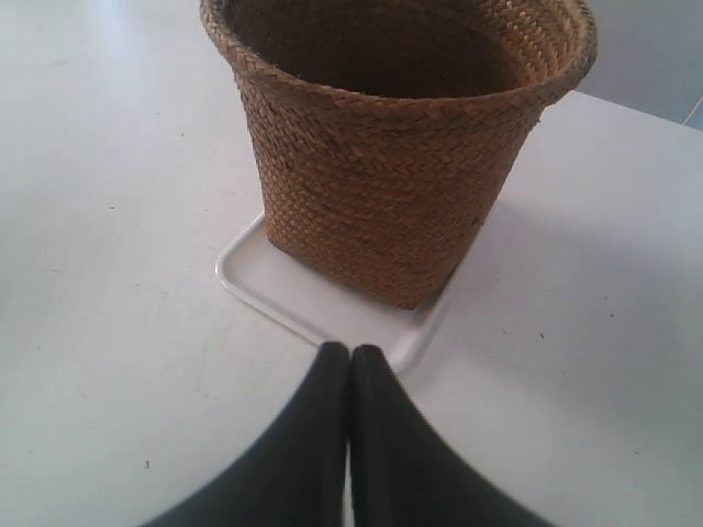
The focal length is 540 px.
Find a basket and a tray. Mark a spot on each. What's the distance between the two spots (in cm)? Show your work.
Basket: pixel (395, 165), depth ≈ 33.6 cm
Tray: pixel (317, 302), depth ≈ 48.4 cm
Offset in the image plane ≈ 11.7 cm
Depth offset = 48.4 - 33.6 = 14.8 cm
Distance = √(offset in the image plane² + depth offset²) = √(11.7² + 14.8²) = 18.9 cm
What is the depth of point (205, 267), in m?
0.499
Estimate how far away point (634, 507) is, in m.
0.391
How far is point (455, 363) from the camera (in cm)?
45.4
